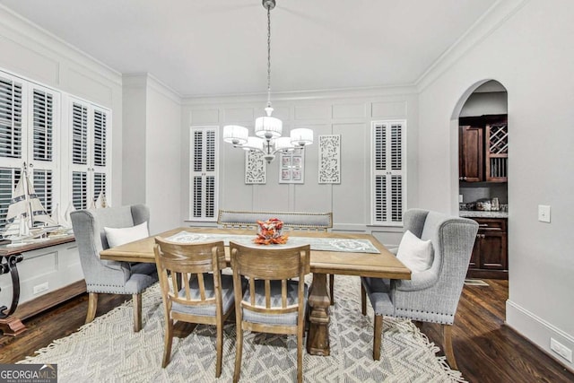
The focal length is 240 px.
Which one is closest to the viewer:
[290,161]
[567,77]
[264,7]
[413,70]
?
[567,77]

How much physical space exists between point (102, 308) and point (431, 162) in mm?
4403

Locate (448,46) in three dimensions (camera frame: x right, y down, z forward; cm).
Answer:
(192, -172, 289)

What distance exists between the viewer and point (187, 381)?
1555 mm

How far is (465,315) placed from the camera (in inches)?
95.1

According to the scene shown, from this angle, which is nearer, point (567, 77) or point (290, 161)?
point (567, 77)

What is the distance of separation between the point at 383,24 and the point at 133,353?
366 centimetres

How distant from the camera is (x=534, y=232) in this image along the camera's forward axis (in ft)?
6.41

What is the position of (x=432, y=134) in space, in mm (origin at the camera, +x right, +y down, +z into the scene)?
(2099, -827, 3520)

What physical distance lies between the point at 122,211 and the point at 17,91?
1.55m

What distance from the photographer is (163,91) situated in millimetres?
4086

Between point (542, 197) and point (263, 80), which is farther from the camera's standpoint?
point (263, 80)

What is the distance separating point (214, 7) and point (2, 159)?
2.48m

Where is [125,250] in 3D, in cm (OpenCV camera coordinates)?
(-128, 47, 194)

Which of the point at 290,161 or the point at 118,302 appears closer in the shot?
the point at 118,302

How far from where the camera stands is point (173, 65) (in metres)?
3.38

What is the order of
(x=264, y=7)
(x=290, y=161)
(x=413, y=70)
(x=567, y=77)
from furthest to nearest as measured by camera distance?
(x=290, y=161) → (x=413, y=70) → (x=264, y=7) → (x=567, y=77)

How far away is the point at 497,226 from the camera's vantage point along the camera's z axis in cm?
333

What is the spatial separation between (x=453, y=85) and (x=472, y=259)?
234 cm

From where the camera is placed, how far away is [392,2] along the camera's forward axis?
2186 millimetres

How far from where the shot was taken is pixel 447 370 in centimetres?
167

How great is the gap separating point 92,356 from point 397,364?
86.6 inches

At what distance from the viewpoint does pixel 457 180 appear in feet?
10.0
